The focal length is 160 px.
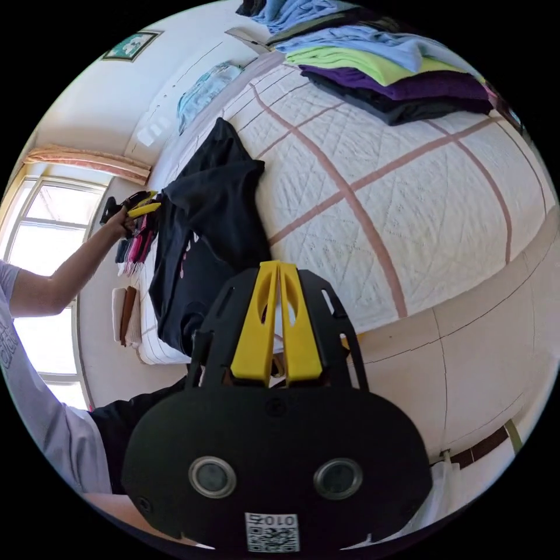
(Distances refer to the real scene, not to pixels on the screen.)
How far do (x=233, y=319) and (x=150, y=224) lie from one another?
78.3 centimetres

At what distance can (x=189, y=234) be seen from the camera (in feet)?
1.112

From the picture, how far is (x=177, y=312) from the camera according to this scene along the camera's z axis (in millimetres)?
363

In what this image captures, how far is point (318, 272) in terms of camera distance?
177 millimetres

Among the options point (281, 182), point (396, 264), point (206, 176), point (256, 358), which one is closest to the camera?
point (256, 358)

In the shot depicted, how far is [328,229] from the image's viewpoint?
16.9 centimetres

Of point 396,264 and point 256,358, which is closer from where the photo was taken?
point 256,358

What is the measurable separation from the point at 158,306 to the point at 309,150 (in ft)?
1.805

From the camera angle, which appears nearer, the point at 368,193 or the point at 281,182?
the point at 368,193

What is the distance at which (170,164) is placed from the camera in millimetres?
734

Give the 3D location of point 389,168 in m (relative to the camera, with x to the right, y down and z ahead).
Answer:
(0.118, -0.127, 0.124)

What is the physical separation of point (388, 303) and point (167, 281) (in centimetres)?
52.1

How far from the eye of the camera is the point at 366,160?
13.9cm

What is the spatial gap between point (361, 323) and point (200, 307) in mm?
276

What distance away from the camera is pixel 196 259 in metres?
0.312

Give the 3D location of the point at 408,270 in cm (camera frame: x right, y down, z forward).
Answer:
(12.5, -1.5, 13.0)

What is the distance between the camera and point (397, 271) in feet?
0.445

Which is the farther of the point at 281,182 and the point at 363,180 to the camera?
the point at 281,182

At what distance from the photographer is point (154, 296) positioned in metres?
0.428

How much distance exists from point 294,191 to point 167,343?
499mm

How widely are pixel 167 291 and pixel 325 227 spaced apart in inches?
17.88

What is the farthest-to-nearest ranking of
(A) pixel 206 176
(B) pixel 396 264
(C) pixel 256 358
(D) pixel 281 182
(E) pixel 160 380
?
(E) pixel 160 380, (A) pixel 206 176, (D) pixel 281 182, (B) pixel 396 264, (C) pixel 256 358

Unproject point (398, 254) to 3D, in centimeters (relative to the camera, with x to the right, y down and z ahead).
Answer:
(11.4, -3.1, 13.2)
